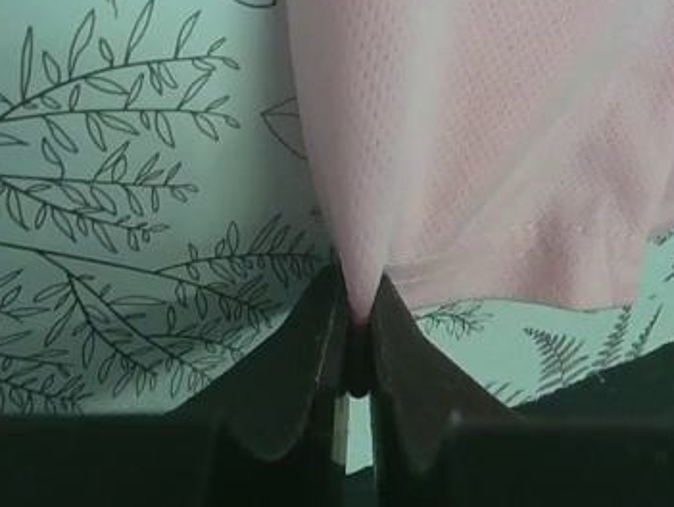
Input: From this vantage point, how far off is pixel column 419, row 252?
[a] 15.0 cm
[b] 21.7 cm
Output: [a] 15.0 cm
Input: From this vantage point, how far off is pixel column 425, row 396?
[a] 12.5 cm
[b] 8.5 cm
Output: [b] 8.5 cm
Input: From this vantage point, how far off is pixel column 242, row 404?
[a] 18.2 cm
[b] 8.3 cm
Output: [b] 8.3 cm
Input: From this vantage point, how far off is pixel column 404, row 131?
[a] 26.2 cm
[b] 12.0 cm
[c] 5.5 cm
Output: [b] 12.0 cm
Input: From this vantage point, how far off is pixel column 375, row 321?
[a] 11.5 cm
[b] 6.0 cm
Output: [a] 11.5 cm
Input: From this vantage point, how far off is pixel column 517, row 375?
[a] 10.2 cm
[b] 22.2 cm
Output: [b] 22.2 cm
